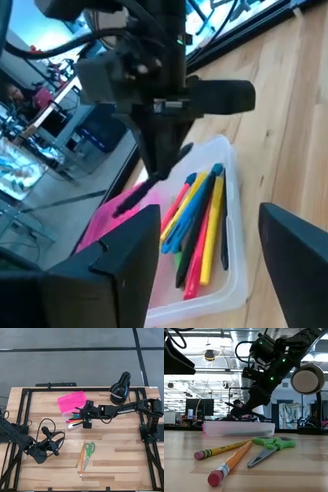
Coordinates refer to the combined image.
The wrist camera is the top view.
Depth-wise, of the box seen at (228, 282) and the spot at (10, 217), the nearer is the box seen at (228, 282).
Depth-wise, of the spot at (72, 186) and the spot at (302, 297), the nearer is the spot at (302, 297).
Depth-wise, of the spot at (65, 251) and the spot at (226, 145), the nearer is the spot at (226, 145).
